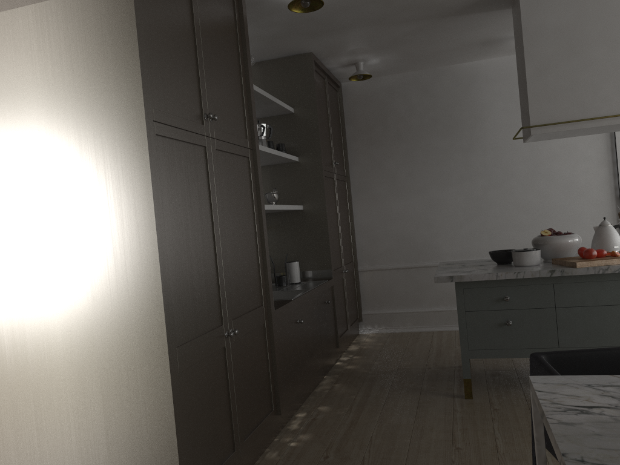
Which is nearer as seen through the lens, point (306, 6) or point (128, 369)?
point (128, 369)

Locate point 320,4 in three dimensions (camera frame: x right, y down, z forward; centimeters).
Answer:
(6, -124, 292)

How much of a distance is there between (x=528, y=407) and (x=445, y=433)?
559mm

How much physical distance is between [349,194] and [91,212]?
134 inches

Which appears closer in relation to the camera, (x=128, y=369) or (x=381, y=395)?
(x=128, y=369)

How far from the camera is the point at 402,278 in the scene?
4990 mm

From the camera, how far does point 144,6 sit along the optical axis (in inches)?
74.1

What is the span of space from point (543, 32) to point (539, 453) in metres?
2.50

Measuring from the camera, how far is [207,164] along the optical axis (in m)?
2.24

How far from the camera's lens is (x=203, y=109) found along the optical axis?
2245 millimetres

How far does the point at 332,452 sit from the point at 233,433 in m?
0.54

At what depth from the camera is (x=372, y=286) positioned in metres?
5.07

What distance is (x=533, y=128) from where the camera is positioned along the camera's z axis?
3167mm

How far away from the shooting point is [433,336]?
4.70m

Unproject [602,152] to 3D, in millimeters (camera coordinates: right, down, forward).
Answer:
(2449, -668, 4502)

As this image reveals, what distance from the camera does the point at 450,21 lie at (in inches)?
145

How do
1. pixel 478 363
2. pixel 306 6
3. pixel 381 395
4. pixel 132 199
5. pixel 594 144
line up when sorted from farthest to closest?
pixel 594 144
pixel 478 363
pixel 381 395
pixel 306 6
pixel 132 199

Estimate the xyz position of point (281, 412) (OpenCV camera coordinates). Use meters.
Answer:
(-0.15, 0.93, 2.76)

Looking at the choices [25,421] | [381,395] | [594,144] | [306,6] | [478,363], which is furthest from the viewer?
[594,144]

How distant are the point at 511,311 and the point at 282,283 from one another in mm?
1568

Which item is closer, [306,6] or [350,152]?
[306,6]

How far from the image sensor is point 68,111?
6.07 ft

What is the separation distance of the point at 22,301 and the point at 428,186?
370 cm
